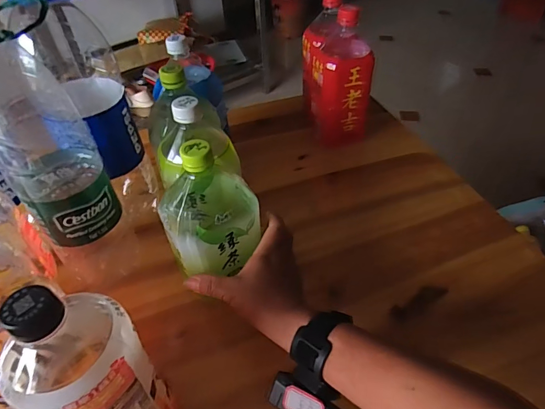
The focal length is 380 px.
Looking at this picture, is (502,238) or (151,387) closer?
(151,387)

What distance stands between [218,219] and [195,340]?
0.15m

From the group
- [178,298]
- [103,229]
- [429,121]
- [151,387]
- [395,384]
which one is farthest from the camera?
[429,121]

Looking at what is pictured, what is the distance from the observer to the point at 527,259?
1.560ft

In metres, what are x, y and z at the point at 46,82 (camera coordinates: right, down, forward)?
(-0.234, -0.126, 0.404)

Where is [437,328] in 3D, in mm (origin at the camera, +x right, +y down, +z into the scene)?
(188, 141, 433)

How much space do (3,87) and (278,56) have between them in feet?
5.42

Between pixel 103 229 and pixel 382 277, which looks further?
pixel 382 277

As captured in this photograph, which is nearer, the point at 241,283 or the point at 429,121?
the point at 241,283

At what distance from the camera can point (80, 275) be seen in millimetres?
502

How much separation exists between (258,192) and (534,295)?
0.39m

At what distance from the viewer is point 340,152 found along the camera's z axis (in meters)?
0.66

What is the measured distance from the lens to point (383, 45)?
8.233ft

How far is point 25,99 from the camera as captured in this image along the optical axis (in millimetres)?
399

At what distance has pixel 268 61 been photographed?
1841 millimetres

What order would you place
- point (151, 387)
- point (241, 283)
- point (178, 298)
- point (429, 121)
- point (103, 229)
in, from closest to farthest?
1. point (151, 387)
2. point (241, 283)
3. point (103, 229)
4. point (178, 298)
5. point (429, 121)

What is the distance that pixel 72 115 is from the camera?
0.43 meters

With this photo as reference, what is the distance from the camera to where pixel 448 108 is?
226.8cm

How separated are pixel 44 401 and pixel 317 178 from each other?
1.564 ft

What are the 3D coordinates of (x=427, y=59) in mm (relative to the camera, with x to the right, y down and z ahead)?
(937, -876, 2320)

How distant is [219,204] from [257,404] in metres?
0.22

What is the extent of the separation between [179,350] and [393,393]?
0.24 metres

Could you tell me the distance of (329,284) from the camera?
0.48 meters
